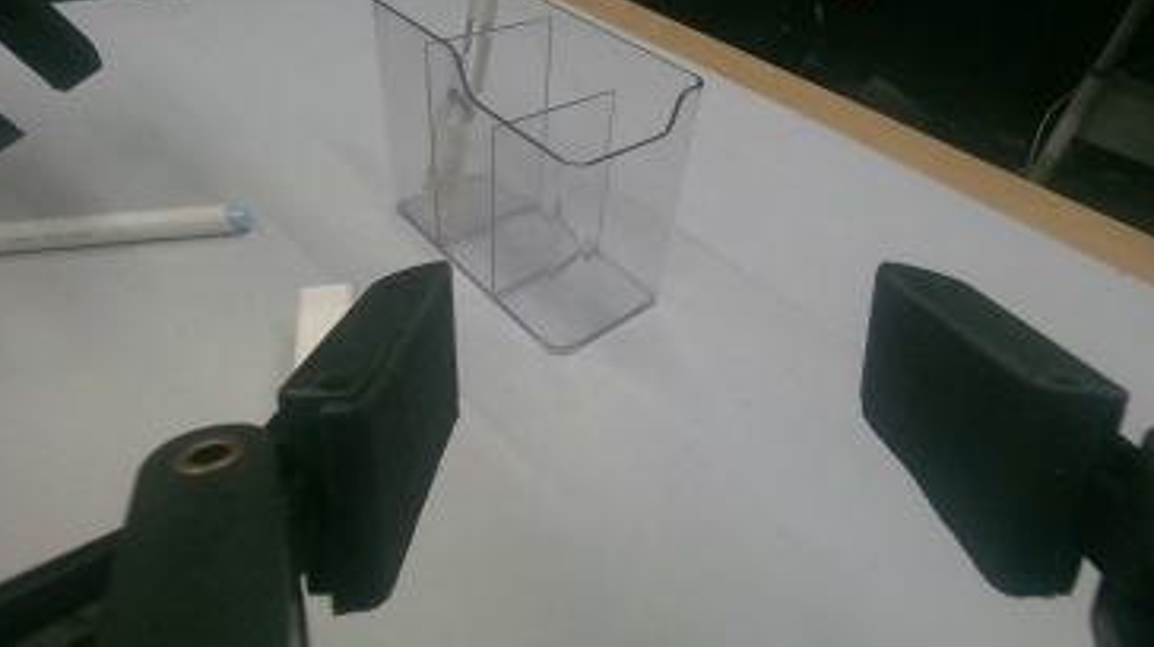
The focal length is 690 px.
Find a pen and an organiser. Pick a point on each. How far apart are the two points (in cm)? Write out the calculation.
Pen: at (23, 236), depth: about 27.7 cm
Organiser: at (565, 226), depth: about 22.9 cm
Difference across the image: about 22.1 cm
Depth difference = 27.7 - 22.9 = 4.8 cm
Straight-line distance = sqrt(difference across the image^2 + depth difference^2) = sqrt(22.1^2 + 4.8^2) = 22.6 cm
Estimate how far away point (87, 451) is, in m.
0.215
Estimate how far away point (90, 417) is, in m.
0.225
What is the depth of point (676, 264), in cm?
32.3
